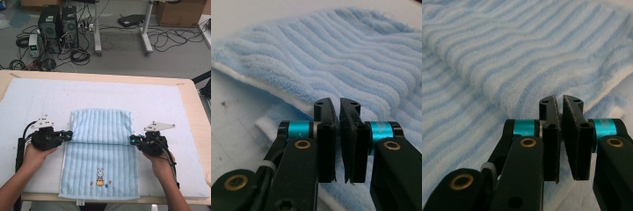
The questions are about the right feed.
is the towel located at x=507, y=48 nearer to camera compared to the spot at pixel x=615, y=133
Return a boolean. false
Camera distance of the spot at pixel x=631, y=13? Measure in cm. roughly 17.9 cm
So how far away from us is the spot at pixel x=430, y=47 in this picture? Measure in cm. roughly 21.1 cm
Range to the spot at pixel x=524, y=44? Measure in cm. roughly 18.1 cm
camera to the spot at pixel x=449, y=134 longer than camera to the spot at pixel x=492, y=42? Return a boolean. false
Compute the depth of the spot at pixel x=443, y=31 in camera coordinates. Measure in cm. roughly 20.8 cm
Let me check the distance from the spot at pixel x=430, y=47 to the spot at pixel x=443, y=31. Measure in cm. roughly 2.3 cm
